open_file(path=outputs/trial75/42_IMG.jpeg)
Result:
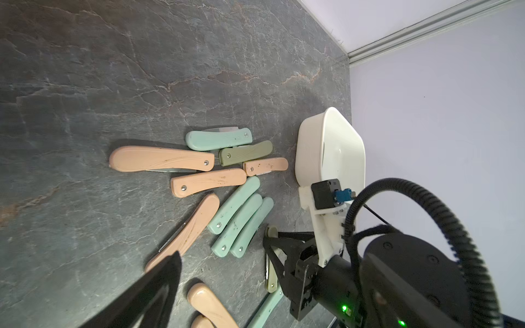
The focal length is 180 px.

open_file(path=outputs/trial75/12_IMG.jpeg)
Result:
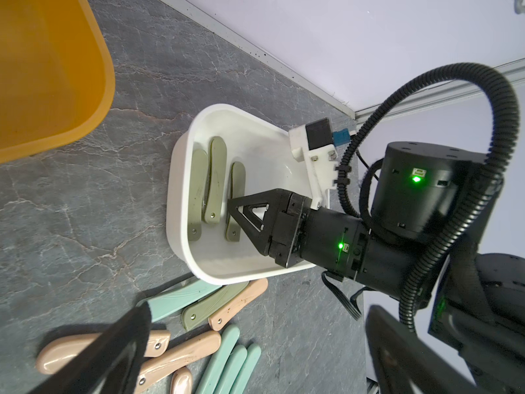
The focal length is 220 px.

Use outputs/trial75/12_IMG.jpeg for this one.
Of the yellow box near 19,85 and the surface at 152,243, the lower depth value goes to the yellow box near 19,85.
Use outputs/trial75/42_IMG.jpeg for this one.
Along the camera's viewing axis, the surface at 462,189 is 492 mm out.
